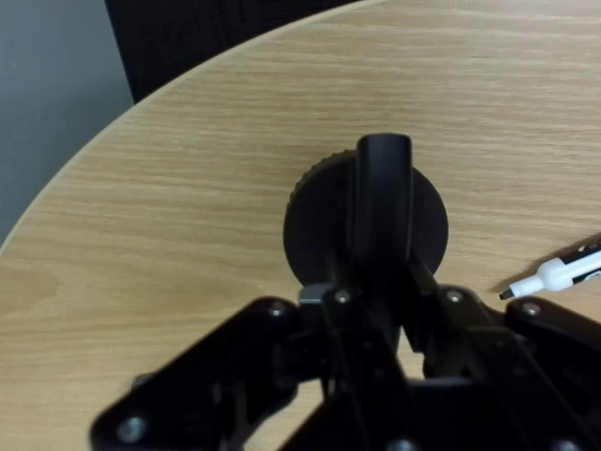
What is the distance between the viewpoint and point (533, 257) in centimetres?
26.5

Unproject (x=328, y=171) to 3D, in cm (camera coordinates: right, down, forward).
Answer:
(1.1, -2.1, 18.3)

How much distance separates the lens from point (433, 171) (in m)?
0.246

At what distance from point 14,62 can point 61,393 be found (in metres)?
0.411

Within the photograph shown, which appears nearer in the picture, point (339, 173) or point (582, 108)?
point (339, 173)

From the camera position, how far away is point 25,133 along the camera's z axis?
530mm

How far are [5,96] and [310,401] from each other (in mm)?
470

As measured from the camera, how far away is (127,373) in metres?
0.309

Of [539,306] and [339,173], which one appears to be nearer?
[539,306]

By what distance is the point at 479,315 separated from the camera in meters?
0.120

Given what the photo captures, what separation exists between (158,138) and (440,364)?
18.4cm

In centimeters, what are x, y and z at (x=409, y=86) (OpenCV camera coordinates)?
(5.3, -6.9, 22.9)

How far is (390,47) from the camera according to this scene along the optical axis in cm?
22.1

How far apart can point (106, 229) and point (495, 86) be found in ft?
0.730

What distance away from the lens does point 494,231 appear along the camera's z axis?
259mm

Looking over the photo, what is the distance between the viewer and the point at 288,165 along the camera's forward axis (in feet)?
0.809

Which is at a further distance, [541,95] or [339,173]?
[541,95]
